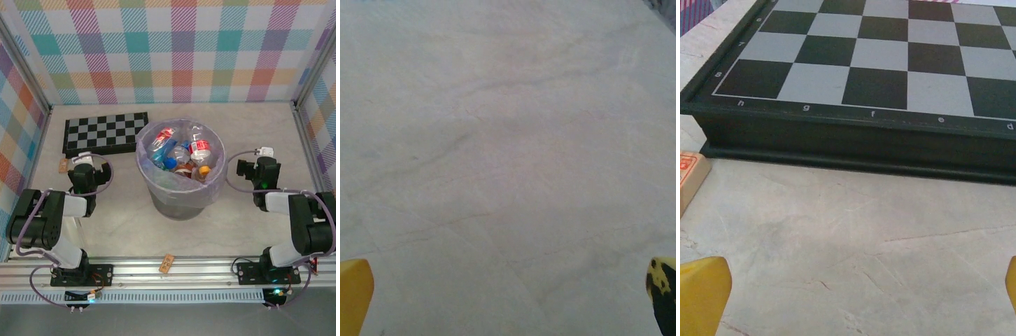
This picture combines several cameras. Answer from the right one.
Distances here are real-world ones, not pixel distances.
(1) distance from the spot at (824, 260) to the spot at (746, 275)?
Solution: roughly 4.1 centimetres
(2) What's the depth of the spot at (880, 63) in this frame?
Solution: roughly 19.1 centimetres
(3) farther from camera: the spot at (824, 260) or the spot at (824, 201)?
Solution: the spot at (824, 201)
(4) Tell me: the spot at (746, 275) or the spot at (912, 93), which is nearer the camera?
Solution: the spot at (746, 275)
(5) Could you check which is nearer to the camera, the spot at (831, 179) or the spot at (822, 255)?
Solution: the spot at (822, 255)
